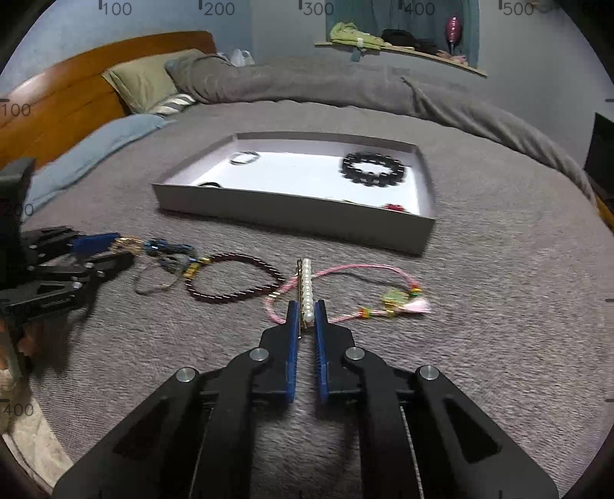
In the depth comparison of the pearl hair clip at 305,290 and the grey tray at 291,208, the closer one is the pearl hair clip.
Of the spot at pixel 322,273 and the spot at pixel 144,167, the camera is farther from the spot at pixel 144,167.
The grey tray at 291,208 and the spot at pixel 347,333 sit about 117mm from each other.
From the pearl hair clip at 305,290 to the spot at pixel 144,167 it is 445mm.
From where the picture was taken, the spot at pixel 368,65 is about 913mm away.
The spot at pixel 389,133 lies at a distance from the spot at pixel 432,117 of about 264mm.
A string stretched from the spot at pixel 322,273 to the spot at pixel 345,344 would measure 78mm.
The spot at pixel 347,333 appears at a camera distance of 94mm.
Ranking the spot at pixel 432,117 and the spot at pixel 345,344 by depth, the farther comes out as the spot at pixel 432,117.
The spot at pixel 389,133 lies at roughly 427mm from the camera.
